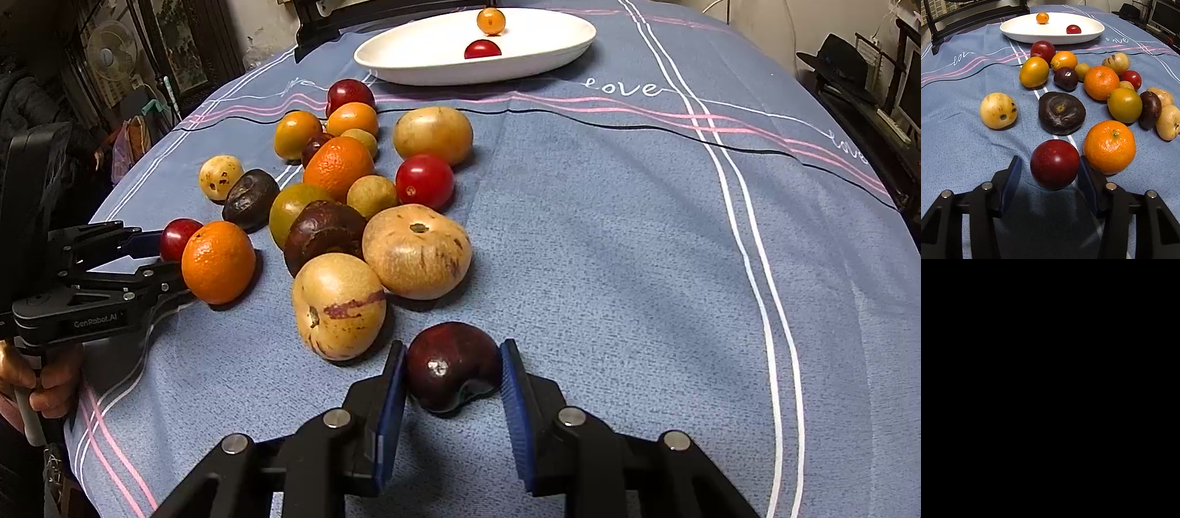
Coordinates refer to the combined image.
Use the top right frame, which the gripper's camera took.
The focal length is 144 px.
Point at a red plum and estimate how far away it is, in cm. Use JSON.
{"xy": [1054, 164], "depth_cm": 9.1}
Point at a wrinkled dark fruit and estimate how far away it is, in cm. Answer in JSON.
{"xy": [1061, 113], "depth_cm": 13.3}
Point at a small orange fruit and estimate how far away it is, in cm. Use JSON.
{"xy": [1042, 18], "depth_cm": 33.2}
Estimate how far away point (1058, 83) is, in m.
0.178
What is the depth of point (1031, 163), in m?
0.102
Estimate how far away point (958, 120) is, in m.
0.148
